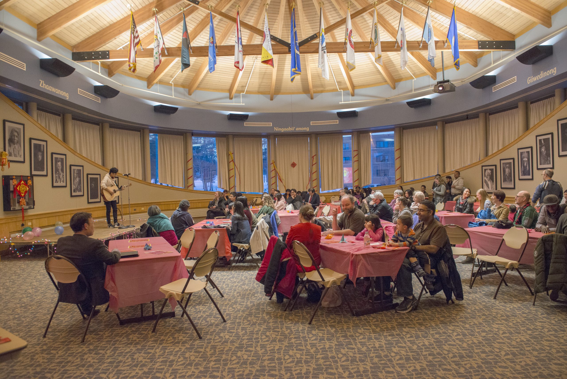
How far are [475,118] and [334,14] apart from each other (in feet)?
21.0

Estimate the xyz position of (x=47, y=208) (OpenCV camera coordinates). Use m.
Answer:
(-5.85, 0.46, 8.35)

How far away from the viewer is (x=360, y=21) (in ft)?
34.4

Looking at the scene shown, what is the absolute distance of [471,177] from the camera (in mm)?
11133

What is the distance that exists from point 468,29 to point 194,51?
8.01 meters

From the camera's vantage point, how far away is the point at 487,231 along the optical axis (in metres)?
5.03

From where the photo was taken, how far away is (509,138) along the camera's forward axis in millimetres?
11133

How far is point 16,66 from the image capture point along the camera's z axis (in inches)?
283

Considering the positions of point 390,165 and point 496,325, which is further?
point 390,165

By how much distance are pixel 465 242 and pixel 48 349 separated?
5.89m

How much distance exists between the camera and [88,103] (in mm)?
9711

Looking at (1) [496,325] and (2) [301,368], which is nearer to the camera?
(2) [301,368]

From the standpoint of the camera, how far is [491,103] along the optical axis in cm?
1050

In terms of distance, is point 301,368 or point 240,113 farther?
point 240,113

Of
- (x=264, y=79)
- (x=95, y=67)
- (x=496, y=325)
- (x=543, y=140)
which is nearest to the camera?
(x=496, y=325)

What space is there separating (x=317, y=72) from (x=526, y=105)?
717cm

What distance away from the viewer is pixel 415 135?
45.8 ft

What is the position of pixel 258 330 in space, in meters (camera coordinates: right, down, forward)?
(-0.26, 1.46, 3.49)

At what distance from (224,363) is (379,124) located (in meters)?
12.2

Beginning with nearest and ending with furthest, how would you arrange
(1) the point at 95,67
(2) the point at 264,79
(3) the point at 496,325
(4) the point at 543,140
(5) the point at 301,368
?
(5) the point at 301,368 < (3) the point at 496,325 < (4) the point at 543,140 < (1) the point at 95,67 < (2) the point at 264,79

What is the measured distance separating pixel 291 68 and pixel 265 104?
229 inches

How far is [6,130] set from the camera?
7055 mm

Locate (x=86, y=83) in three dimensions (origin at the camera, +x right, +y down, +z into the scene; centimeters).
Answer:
(-565, -304, 963)
